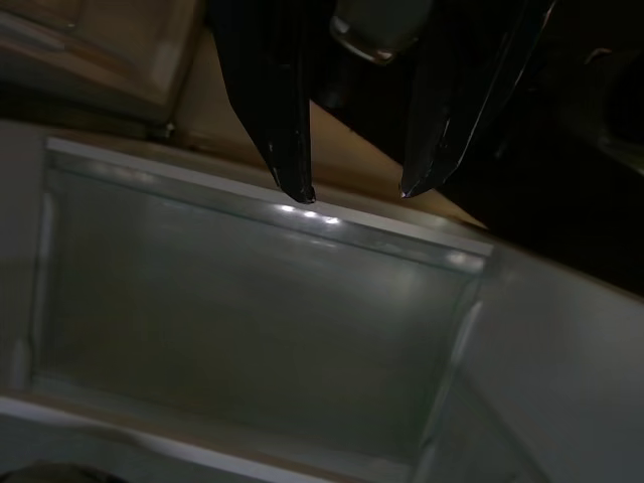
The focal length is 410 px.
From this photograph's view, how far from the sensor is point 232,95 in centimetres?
7.5

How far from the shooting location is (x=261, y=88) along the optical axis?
0.07 m

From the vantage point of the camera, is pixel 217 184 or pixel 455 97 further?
pixel 217 184

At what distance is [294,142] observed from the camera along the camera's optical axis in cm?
8.3

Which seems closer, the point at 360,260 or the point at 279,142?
the point at 279,142

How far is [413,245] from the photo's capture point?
1.474ft

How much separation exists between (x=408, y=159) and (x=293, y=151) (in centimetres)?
3.5

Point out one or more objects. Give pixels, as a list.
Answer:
- clear shelf (252, 302)

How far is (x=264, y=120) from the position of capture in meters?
0.08

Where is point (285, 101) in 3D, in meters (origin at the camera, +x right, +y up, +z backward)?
(-0.007, 0.024, -0.073)

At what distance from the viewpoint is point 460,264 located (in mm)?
458

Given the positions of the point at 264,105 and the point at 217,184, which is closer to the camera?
the point at 264,105

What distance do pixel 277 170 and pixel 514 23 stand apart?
0.05m

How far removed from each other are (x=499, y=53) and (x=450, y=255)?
40.6 centimetres

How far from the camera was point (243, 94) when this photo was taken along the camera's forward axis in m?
0.07

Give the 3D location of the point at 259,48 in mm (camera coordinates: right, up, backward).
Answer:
(-10, 31, -66)

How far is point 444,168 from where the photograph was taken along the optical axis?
0.10m

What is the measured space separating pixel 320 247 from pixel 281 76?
0.39 metres
